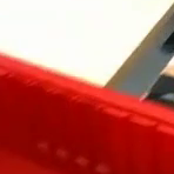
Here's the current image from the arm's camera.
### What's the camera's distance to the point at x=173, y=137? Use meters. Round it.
0.39

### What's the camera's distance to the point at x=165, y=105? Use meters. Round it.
0.67

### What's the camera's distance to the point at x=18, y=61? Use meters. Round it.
0.50

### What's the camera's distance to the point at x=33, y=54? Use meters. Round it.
0.85

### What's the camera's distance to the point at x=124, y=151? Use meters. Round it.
0.46

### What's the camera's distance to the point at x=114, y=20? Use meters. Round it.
0.89

